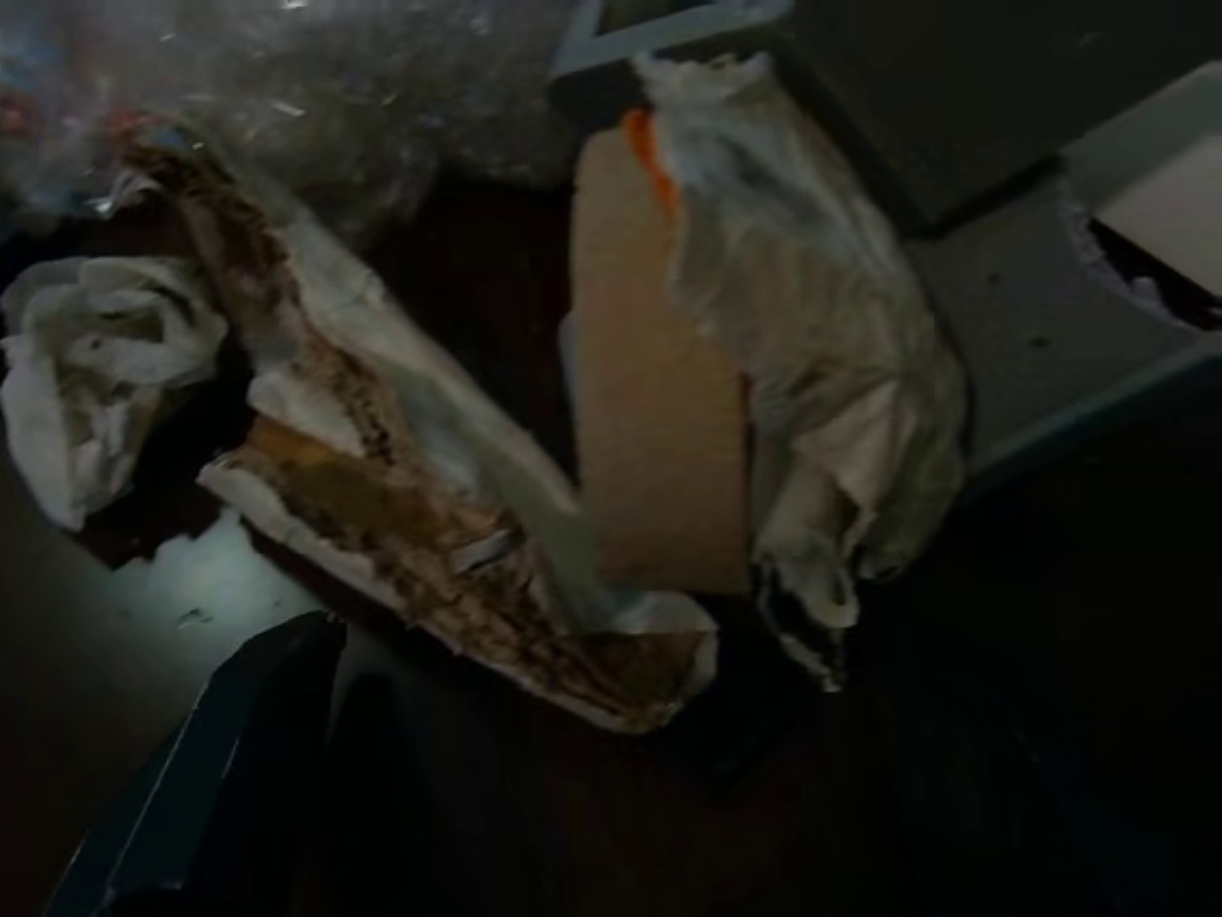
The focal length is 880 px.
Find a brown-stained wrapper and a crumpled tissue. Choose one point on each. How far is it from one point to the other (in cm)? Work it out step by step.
Brown-stained wrapper: at (442, 563), depth ≈ 10.7 cm
Crumpled tissue: at (98, 379), depth ≈ 13.0 cm
Offset in the image plane ≈ 6.0 cm
Depth offset = 13.0 - 10.7 = 2.3 cm
Total distance = sqrt(offset in the image plane^2 + depth offset^2) = sqrt(6.0^2 + 2.3^2) = 6.4 cm
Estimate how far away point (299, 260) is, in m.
0.119
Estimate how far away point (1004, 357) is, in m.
0.099
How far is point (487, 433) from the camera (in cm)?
10.6
